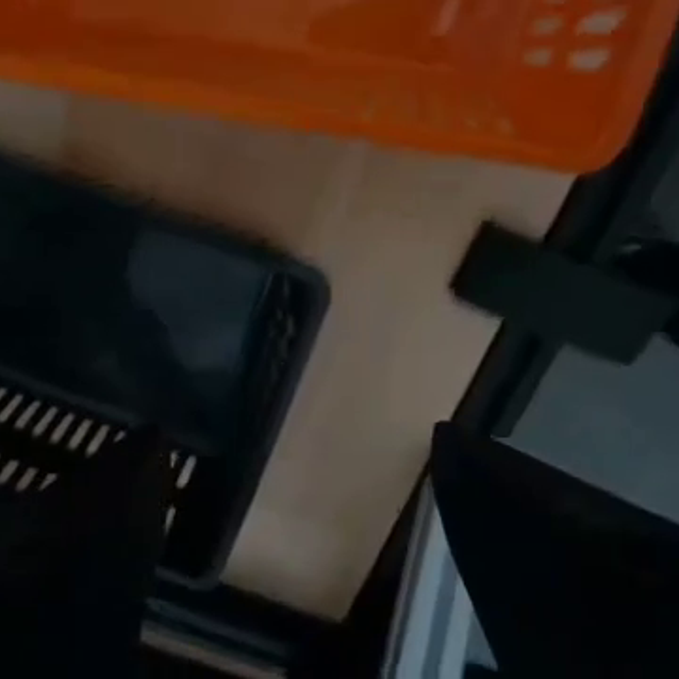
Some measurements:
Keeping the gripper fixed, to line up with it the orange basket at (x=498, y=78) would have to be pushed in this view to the left.
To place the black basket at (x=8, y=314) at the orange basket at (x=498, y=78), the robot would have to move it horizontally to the right in the image.
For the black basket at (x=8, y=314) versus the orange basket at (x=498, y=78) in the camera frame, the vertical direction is down.
